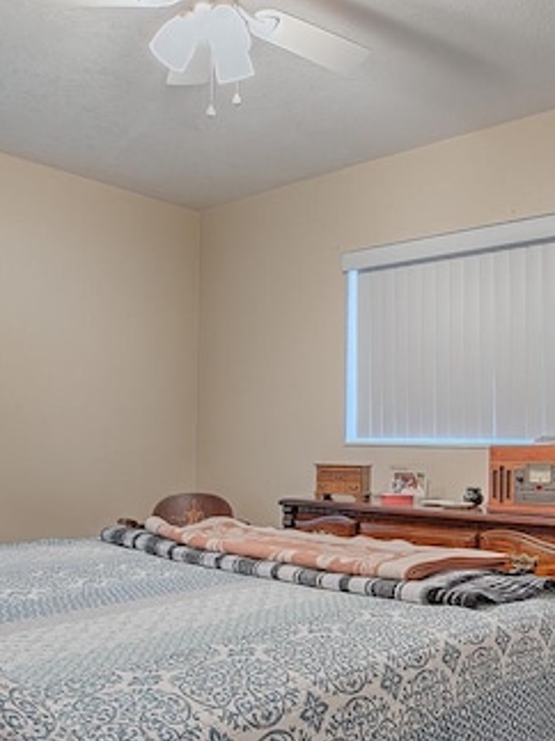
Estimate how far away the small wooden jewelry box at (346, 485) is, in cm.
375.6
